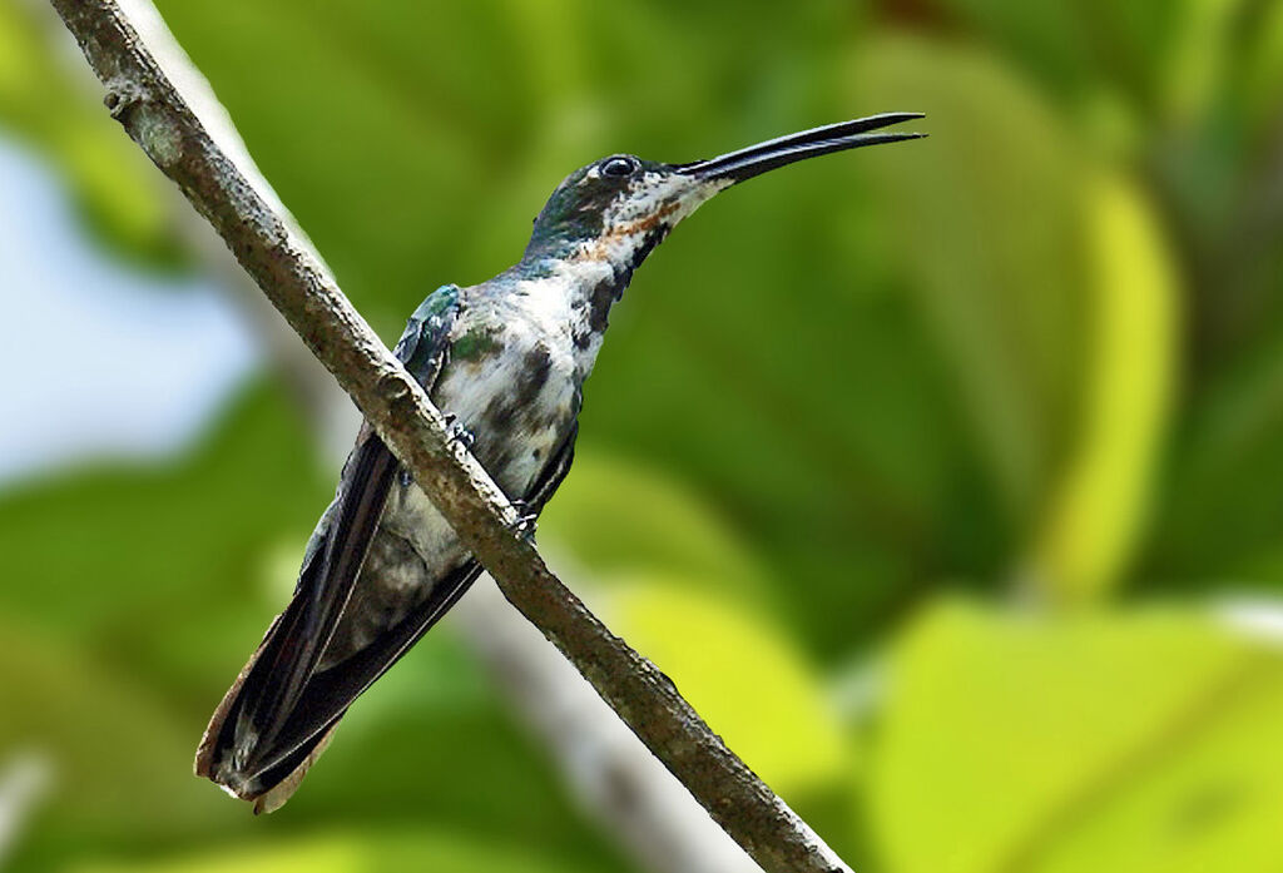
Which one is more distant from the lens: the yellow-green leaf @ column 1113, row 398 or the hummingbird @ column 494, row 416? the yellow-green leaf
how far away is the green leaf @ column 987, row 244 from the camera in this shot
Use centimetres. about 42 cm
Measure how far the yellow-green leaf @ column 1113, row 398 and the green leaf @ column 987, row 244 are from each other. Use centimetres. about 4 cm
